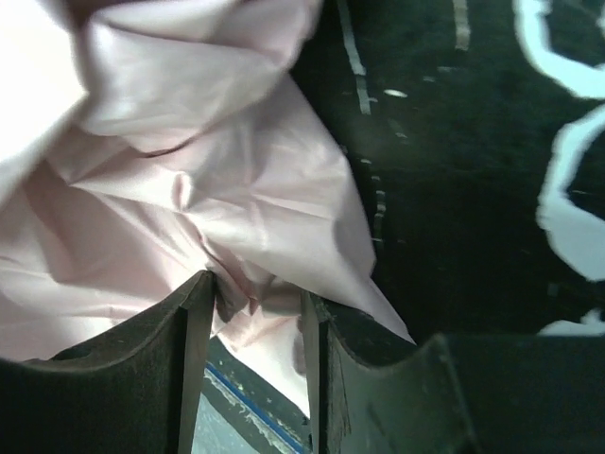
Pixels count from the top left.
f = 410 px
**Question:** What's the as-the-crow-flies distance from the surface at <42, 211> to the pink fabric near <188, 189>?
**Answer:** Roughly 61 mm

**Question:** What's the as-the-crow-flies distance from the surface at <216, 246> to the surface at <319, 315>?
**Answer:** Roughly 44 mm

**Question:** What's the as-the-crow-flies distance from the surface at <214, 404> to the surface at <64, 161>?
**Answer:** Roughly 281 mm

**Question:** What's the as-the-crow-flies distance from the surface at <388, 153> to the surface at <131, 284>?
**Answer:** Roughly 102 mm

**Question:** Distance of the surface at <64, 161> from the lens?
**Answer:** Roughly 112 mm

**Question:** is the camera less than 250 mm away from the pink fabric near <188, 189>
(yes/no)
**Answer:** Yes

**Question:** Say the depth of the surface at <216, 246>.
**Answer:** Roughly 127 mm

